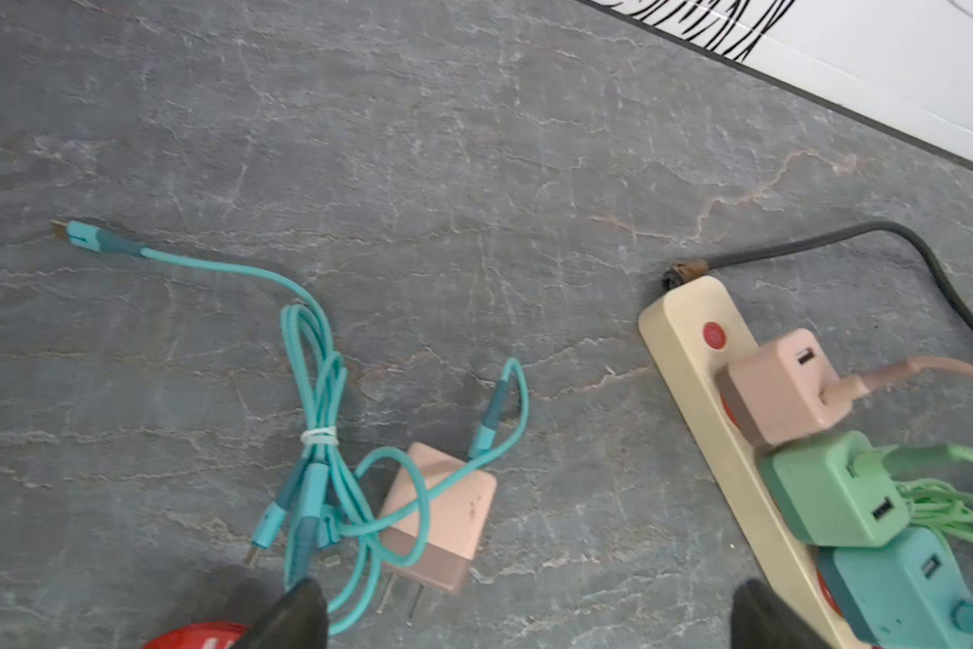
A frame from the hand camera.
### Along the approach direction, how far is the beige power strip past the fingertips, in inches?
About 6.9 in.

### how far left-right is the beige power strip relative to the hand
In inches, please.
3.5 in right.

